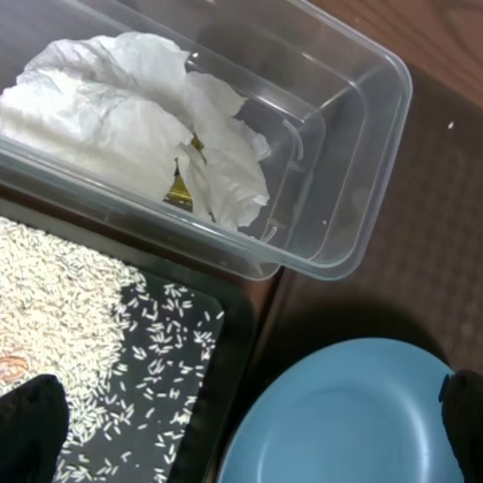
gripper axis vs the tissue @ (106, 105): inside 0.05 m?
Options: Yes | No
No
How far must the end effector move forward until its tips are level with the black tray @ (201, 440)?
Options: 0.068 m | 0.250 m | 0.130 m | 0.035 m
0.130 m
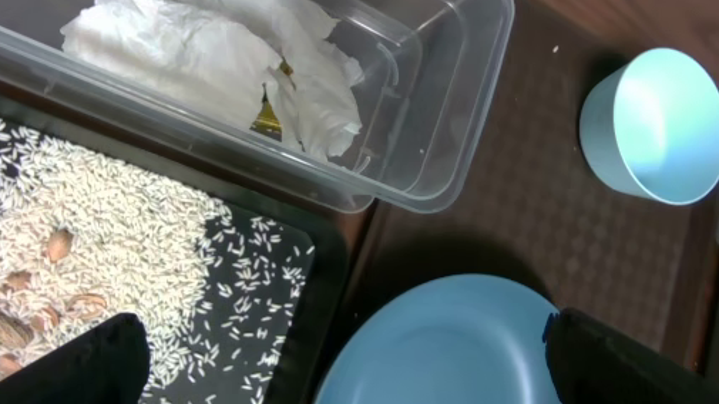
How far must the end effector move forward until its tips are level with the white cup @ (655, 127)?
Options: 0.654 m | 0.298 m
0.298 m
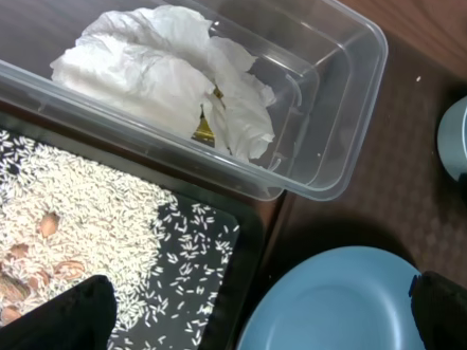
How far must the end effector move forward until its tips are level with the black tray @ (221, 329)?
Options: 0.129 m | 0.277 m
0.129 m
